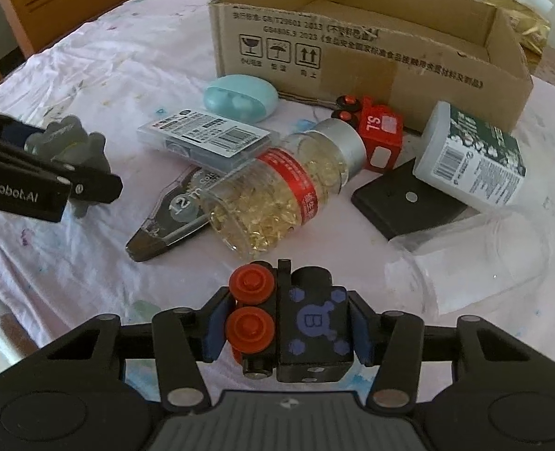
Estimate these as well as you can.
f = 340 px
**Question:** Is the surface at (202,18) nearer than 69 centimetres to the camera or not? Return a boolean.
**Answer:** true

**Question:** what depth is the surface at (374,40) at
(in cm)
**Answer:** 20.6 centimetres

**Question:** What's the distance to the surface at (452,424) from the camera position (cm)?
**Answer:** 4.6 centimetres

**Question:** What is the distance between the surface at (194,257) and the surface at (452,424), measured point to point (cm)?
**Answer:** 16.5 centimetres

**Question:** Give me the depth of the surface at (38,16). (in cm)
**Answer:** 40.0 centimetres

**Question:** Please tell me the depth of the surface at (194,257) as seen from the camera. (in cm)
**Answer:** 19.1 centimetres

